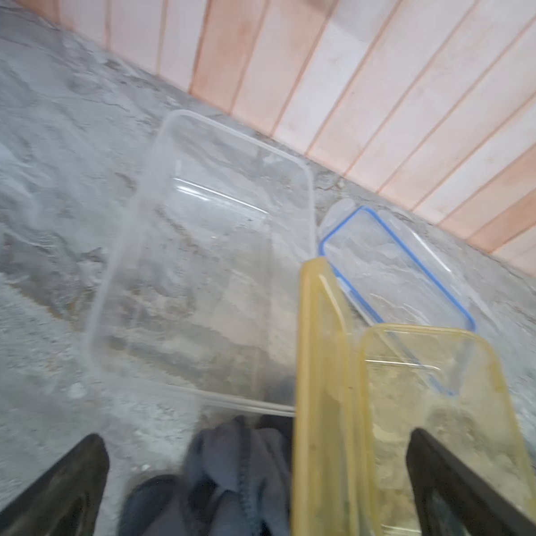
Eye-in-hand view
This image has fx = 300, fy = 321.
Q1. Left or right of the claw is the dark grey rag at x=228, y=496? Answer in a sentence.
A1. To line up with the dark grey rag at x=228, y=496, the gripper must shift left.

Q2. how far do the fingers have to go forward to get to the dark grey rag at x=228, y=496
Answer in a sentence.
A2. Measured along the approach axis, the fingertips are short of the dark grey rag at x=228, y=496 by 5.1 cm.

Q3. Along the tool's up/down axis, how far is the dark grey rag at x=228, y=496 from the gripper's pointing line? Answer in a sentence.
A3. The gripper-frame vertical offset from the gripper line to the dark grey rag at x=228, y=496 comes out to 12.0 cm down.

